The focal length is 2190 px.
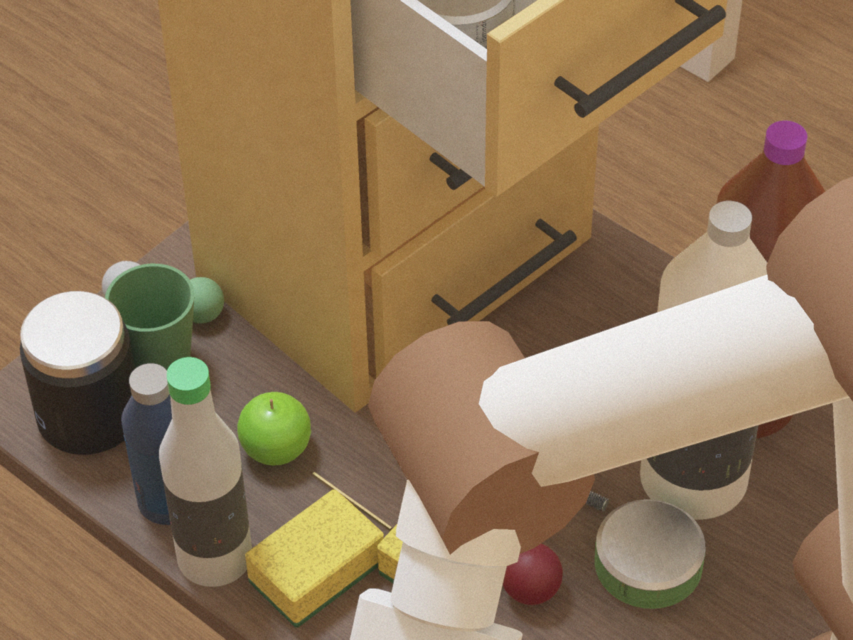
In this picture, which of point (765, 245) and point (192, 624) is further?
point (192, 624)

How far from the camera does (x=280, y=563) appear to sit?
1692mm

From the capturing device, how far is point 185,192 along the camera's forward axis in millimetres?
1848

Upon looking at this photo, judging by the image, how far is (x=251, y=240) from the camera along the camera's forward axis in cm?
180.1

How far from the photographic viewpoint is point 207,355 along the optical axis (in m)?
1.877

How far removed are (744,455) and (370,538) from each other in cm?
30.0

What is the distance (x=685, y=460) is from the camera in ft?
5.598

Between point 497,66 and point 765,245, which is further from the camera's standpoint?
point 765,245

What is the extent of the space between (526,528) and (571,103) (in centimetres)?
30.8

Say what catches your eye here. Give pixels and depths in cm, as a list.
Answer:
- cup [155, 308]: 186.4 cm
- ball [206, 299]: 187.2 cm

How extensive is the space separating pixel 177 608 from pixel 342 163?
3.841 ft

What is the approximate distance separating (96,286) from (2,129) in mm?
344

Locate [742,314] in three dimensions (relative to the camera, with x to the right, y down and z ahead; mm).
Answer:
(179, -3, 1246)

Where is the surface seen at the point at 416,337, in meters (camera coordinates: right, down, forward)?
(-0.008, 0.014, 1.813)

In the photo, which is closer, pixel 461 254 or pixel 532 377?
pixel 532 377

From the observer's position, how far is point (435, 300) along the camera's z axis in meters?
1.791

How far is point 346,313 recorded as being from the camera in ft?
5.711

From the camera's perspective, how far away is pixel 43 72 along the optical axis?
3261 millimetres
